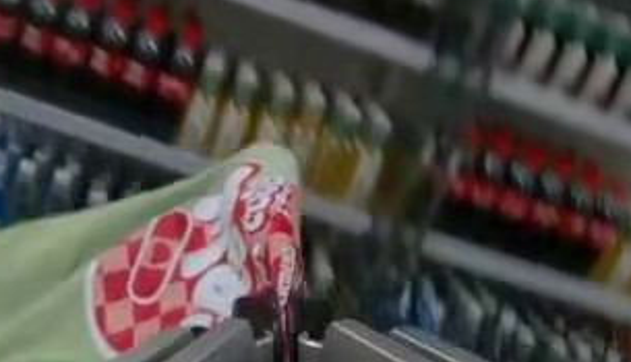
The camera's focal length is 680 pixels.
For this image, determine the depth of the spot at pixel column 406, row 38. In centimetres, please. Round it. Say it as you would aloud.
One hundred forty centimetres.
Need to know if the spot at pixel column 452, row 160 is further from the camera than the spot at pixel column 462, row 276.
No.
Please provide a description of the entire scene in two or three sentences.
A gripper at the bottom of the frame is positioned at a light green, fabric-like item bearing a red and white checkered graphic. Behind it, blurred rows of bottles stand on shelves, including dark bottles with red caps and labels and others holding a yellowish liquid. The view is tilted, so the shelves appear to slope downward to the right.
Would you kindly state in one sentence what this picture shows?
The picture shows a pale green item with a red and white printed design at the jaws of a gripper, in front of blurred shelves of bottles.
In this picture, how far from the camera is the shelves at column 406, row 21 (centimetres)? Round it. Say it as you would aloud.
One hundred forty centimetres.
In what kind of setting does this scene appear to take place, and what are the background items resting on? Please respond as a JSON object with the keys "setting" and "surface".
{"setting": "an area resembling a store beverage display", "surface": "shelves"}
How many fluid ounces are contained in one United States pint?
One United States pint contains 16 United States fluid ounces.
